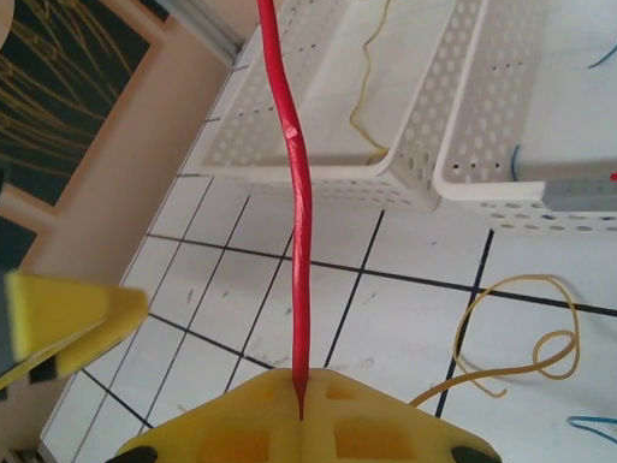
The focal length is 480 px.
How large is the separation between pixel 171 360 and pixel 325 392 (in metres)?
0.465

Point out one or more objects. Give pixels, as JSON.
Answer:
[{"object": "red wire", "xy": [295, 168]}]

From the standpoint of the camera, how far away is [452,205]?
0.369 m

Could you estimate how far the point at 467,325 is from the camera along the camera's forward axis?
1.045 ft

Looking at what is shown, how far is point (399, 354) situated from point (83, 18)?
2.182 feet

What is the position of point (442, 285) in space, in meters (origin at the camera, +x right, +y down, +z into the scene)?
(0.095, 0.039, 0.343)

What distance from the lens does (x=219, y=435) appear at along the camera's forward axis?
71 mm

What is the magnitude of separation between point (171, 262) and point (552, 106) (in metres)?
0.454

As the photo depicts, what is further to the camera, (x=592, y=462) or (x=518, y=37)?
(x=518, y=37)

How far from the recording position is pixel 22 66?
632 mm

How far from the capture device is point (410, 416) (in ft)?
0.236

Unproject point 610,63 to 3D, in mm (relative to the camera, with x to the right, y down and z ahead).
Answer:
(213, -119, 337)

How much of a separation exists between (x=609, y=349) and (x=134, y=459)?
27.5cm

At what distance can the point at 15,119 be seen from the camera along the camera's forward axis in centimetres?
62.9

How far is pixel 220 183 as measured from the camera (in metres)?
0.617

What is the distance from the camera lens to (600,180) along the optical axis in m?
0.221

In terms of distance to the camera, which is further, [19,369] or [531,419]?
[531,419]

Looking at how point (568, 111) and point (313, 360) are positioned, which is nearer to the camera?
point (568, 111)
